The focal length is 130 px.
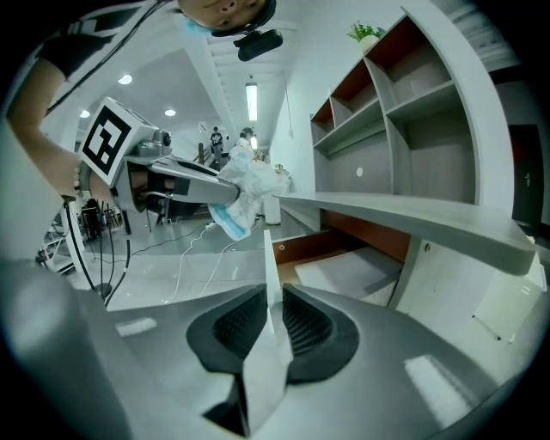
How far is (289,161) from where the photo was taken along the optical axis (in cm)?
214.5

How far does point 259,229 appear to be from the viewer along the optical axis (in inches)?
69.24

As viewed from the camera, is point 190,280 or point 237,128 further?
point 237,128

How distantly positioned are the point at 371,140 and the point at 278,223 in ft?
5.18

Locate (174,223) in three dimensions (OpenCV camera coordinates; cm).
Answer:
(-238.7, 9.5, 262.5)

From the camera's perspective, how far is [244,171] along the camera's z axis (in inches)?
5.98

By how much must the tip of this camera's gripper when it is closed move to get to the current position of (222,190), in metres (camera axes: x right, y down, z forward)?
(-0.056, -0.087, 0.038)

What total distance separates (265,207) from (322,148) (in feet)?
4.01

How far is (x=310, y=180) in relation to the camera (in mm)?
1345

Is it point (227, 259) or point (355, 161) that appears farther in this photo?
point (227, 259)

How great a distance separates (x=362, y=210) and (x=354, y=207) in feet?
0.04

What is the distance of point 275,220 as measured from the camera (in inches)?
76.80

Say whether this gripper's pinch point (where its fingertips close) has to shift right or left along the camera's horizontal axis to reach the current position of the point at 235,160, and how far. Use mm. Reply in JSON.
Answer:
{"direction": "left", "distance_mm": 44}

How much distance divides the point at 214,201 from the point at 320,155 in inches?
38.77

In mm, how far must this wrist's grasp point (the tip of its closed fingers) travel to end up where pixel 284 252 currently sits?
156

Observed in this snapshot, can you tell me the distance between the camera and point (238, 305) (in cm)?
7.1

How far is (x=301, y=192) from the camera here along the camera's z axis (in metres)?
1.71

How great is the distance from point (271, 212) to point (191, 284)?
1382 mm

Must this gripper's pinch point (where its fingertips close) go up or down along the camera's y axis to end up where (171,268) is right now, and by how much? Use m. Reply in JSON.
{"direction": "down", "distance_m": 0.395}

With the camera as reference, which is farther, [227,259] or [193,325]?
[227,259]

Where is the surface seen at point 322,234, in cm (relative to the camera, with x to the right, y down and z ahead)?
(10.4, 3.4, 27.7)

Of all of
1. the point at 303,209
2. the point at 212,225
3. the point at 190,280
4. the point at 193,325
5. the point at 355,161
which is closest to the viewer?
the point at 193,325

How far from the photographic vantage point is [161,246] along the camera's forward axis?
1.21 metres

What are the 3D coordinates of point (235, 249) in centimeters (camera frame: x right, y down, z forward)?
(-34.7, 26.8, 109.0)

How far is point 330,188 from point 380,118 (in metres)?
0.60

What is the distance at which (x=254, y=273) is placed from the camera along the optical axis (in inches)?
41.17

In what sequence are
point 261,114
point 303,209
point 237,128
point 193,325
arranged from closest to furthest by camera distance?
point 193,325 → point 303,209 → point 261,114 → point 237,128
